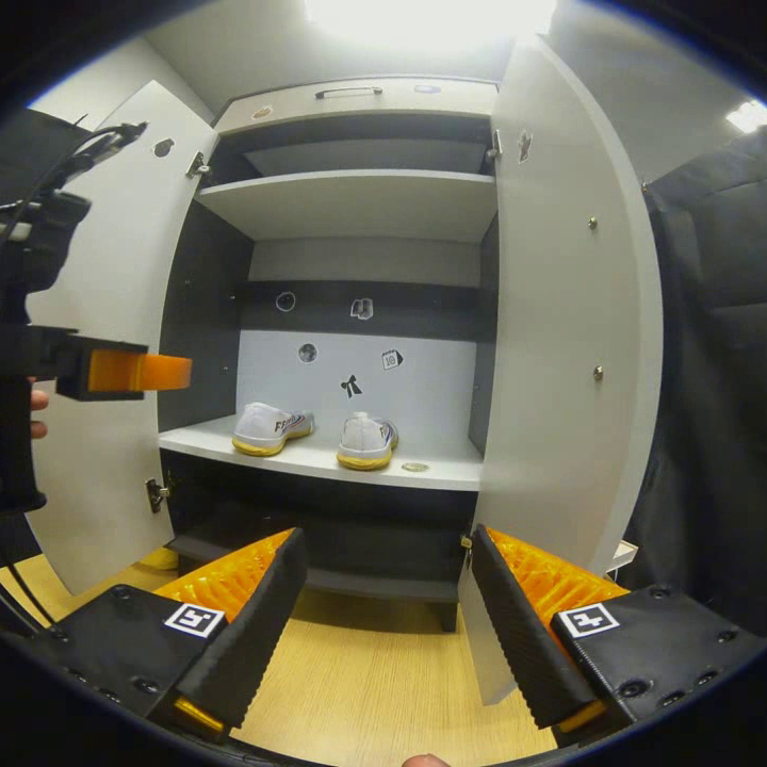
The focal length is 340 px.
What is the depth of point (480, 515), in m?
0.354
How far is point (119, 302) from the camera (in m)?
0.320
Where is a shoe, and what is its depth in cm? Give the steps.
Pixel: (369, 443)
Edges: (342, 436), (392, 449)
Size in the image = √((392 − 342)² + (449 − 436)²) = 52 px
Real size ≈ 6.5 cm
Distance = focal length × real size / size in the image = 340 × 6.5 / 52 = 42.5 cm
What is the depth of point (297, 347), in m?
0.672
